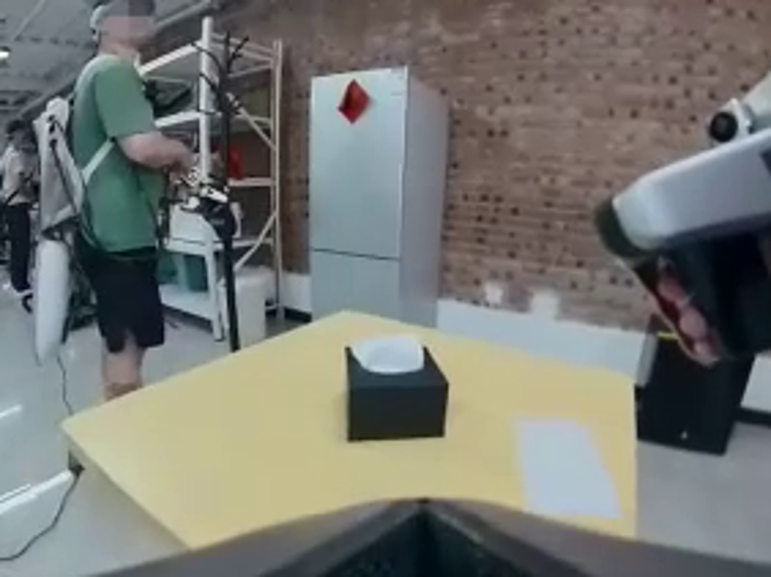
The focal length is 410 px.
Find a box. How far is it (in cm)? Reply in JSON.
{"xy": [397, 392], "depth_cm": 43.9}
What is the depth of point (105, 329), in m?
1.133
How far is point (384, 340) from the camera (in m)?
0.515
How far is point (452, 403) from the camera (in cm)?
55.0
